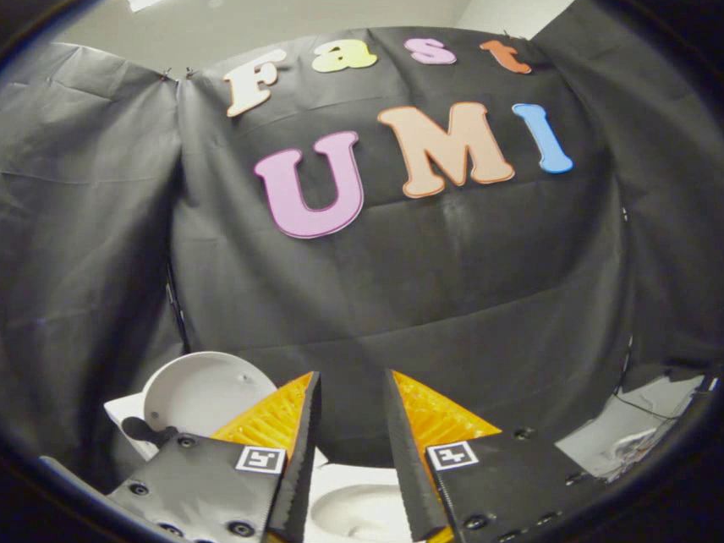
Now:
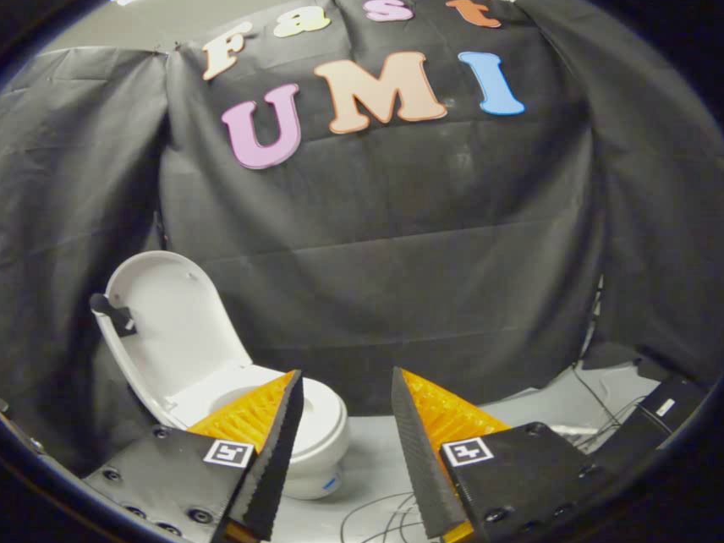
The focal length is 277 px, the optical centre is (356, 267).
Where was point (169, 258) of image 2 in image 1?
[216, 359]
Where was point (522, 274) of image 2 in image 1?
[581, 328]
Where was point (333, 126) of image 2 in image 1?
[407, 188]
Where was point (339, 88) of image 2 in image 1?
[409, 141]
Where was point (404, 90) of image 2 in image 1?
[474, 148]
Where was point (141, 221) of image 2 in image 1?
[151, 297]
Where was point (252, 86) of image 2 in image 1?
[295, 130]
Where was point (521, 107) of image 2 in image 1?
[570, 163]
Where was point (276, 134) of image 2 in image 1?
[330, 195]
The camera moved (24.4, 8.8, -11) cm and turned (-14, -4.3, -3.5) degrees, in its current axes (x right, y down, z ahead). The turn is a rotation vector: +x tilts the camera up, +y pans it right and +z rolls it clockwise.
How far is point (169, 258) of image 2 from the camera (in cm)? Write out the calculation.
Same point in image 1: (216, 359)
Lens distortion: too large to triangulate
Depth by eye ~ 58.4 cm
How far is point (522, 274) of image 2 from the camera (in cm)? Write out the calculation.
Same point in image 1: (581, 328)
Lens distortion: too large to triangulate
Depth by eye ~ 73.4 cm
